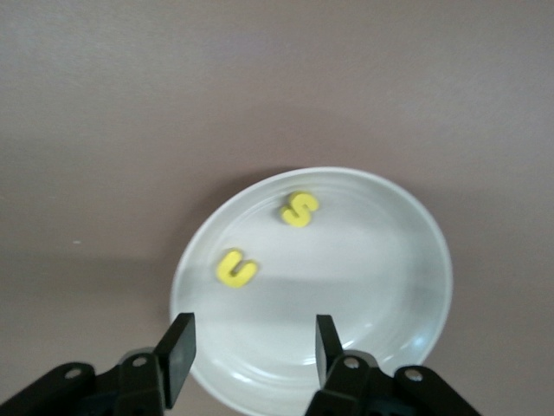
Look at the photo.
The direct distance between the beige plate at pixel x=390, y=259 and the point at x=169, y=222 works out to 165 mm.
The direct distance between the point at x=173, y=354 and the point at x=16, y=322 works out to 190 mm.
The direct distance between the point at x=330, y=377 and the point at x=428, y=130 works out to 195 mm.
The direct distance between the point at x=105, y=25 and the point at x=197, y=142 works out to 87 mm.
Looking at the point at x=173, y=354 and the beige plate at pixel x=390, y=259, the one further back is the beige plate at pixel x=390, y=259.
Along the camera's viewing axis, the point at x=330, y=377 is 107 mm out.
